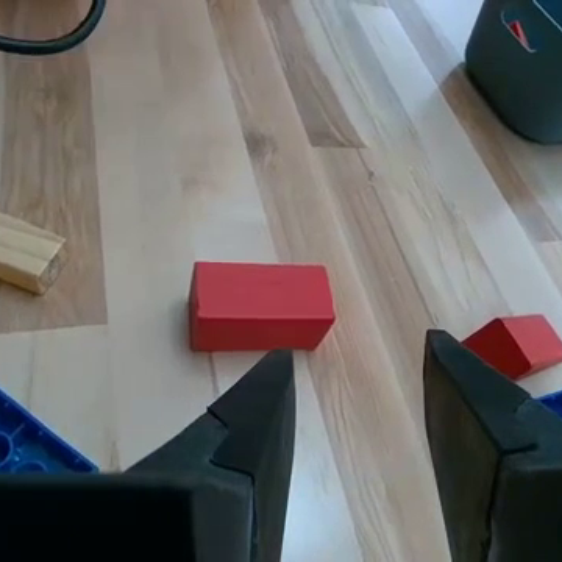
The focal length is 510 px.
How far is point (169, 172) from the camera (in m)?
0.283
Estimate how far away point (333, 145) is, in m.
0.332
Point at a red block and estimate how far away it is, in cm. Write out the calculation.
Location: (259, 303)
Opposite edges: (191, 306), (333, 306)
Size in pixels = 333 − 191 = 142 px
Real size ≈ 6.1 cm
Distance from the camera = focal length × real size ÷ size in pixels = 510 × 6.1 ÷ 142 = 21.9 cm
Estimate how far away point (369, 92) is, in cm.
37.6
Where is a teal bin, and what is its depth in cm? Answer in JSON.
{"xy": [544, 80], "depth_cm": 35.7}
